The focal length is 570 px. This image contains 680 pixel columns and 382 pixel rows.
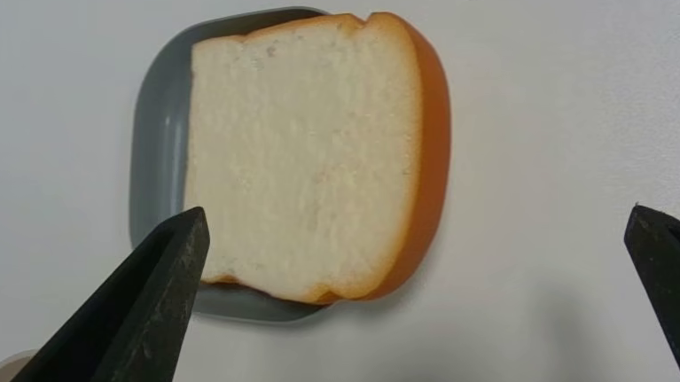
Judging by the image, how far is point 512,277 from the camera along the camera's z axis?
0.216 meters

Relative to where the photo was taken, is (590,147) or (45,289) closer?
(590,147)

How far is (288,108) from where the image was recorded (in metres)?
0.227

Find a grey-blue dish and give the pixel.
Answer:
(159, 136)

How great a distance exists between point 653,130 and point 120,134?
27.4cm

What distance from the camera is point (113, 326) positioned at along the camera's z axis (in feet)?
0.291

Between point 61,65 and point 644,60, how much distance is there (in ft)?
1.080

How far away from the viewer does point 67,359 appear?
0.081 meters

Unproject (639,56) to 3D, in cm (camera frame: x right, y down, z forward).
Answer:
(10.7, -4.8, 20.1)

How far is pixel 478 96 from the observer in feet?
0.755

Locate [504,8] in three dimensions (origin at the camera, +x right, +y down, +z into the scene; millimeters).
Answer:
(65, -72, 229)

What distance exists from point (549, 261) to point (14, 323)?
1.107ft

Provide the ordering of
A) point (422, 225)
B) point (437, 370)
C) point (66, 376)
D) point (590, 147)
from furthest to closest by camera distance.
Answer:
1. point (437, 370)
2. point (590, 147)
3. point (422, 225)
4. point (66, 376)

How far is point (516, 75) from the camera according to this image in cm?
22.3

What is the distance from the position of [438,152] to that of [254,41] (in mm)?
101

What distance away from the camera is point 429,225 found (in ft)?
0.625

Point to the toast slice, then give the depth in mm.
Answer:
(305, 150), 218 mm

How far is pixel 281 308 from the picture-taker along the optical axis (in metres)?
0.258

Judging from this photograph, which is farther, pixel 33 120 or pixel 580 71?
pixel 33 120
